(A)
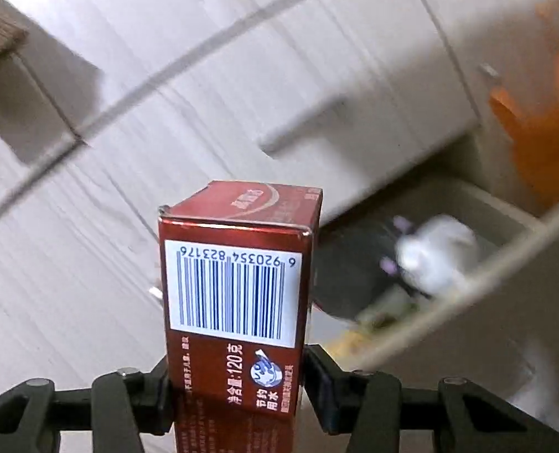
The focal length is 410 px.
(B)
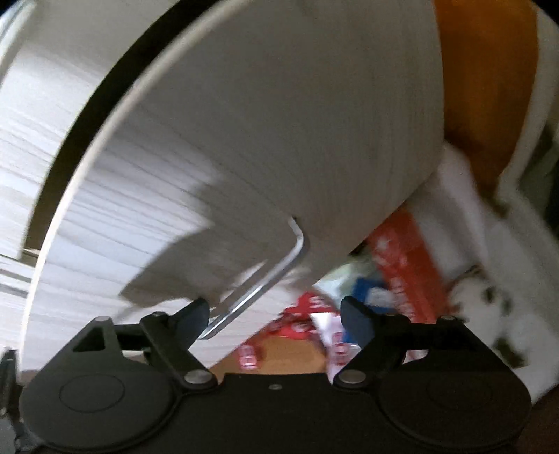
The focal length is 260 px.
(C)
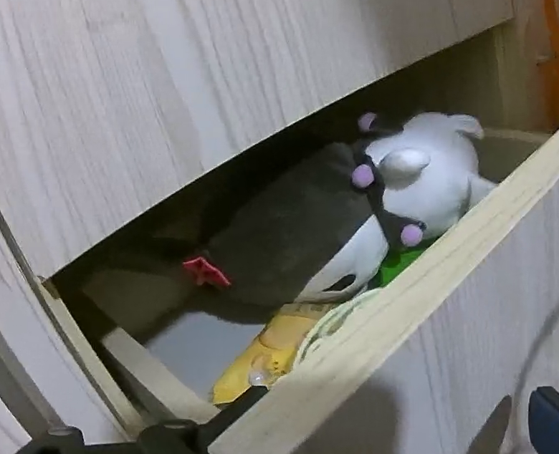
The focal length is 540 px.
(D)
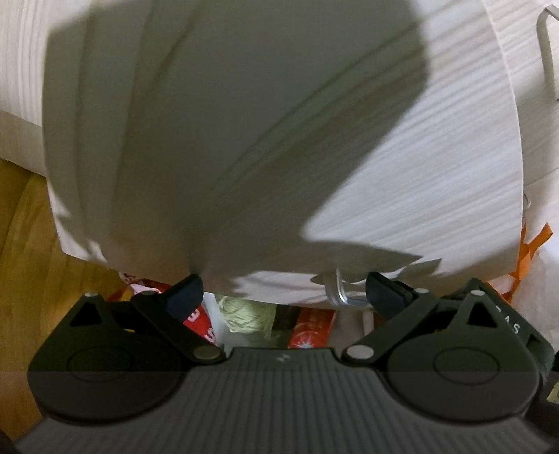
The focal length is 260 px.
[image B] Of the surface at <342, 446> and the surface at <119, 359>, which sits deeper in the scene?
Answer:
Looks like the surface at <119, 359>.
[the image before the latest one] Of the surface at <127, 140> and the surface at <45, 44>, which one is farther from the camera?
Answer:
The surface at <127, 140>.
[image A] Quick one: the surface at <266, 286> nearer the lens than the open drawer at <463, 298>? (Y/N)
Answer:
Y
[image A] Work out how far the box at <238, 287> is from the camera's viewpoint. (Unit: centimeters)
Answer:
Looks like 8.7 cm.
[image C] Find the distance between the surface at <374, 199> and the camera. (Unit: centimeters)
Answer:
The depth is 33.9 cm.
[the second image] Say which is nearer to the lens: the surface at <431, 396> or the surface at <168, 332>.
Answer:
The surface at <431, 396>, I think.
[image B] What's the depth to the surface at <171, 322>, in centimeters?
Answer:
Depth: 8.9 cm.
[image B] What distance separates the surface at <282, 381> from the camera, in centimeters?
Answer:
Maybe 5.6 cm.
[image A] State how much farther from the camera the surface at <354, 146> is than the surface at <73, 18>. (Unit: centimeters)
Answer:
8.9 cm behind.
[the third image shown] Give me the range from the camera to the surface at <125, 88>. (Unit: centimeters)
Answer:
Estimated at 22.3 cm.
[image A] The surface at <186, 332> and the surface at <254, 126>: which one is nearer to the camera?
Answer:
The surface at <186, 332>, it seems.
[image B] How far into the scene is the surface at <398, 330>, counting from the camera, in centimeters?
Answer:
Around 7.9 cm.
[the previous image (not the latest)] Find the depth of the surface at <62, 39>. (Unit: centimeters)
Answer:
That's 20.0 cm.
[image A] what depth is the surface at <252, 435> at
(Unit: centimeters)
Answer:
Estimated at 9.6 cm.
